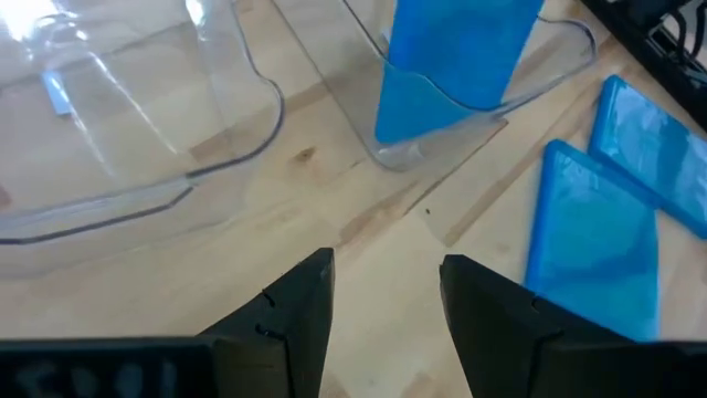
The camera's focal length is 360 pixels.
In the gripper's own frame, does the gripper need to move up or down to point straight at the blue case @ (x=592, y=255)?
down
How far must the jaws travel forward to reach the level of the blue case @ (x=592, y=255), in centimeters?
20.3 centimeters
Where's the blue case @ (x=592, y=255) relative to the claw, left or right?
right
